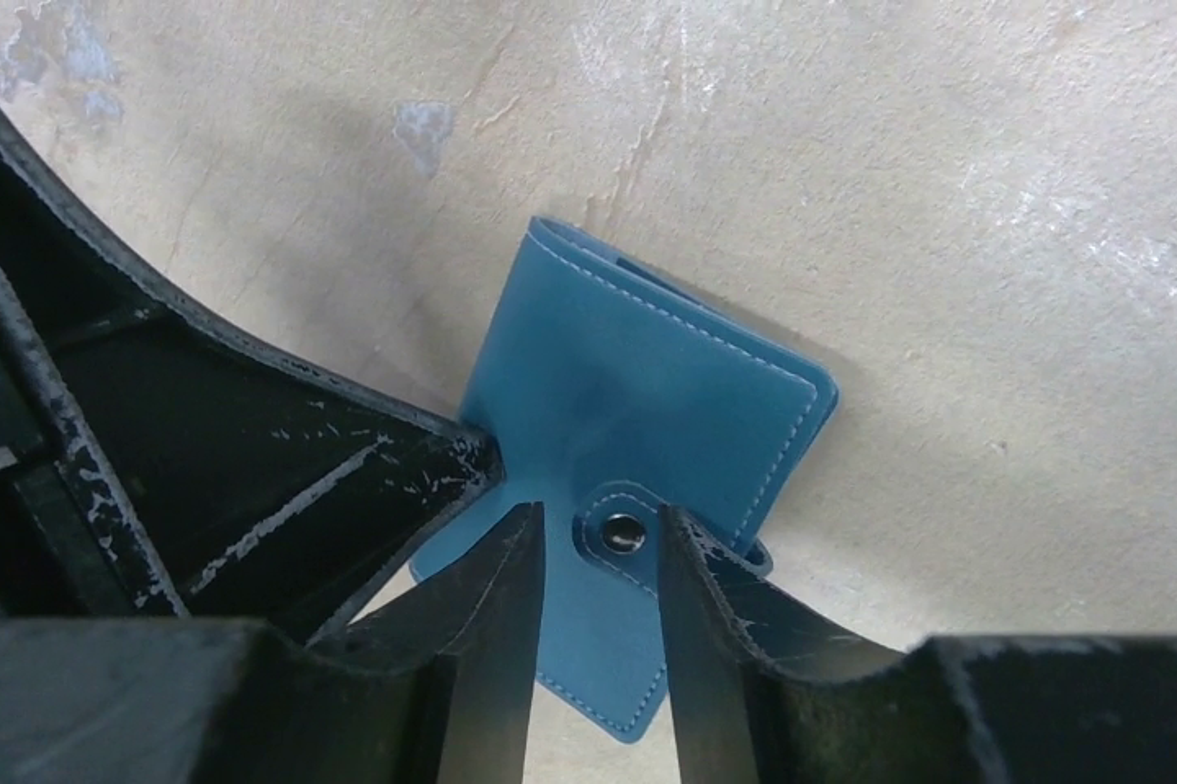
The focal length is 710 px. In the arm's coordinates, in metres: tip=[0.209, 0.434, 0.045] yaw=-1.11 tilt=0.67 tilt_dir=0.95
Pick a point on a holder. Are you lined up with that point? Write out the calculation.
Holder: pixel (636, 384)
Going straight down, the gripper lands at: (613, 511)
Offset right in the picture: about 0.004 m
Offset up in the picture: about 0.028 m
Picture right, in the arm's axes = (cos(yaw), sin(yaw)) = (cos(-1.11), sin(-1.11)) = (0.445, -0.896)
Picture up, in the arm's axes = (-sin(yaw), cos(yaw)) = (0.896, 0.445)
Move = offset right * picture right + offset up * picture up = 0.004 * (0.445, -0.896) + 0.028 * (0.896, 0.445) = (0.027, 0.009) m
Goal = tip + move = (0.209, 0.434) + (0.027, 0.009) = (0.236, 0.443) m
Distance to move = sqrt(0.027^2 + 0.009^2) = 0.028 m
Lined up (within 0.02 m)? 0.028 >= 0.02, so no
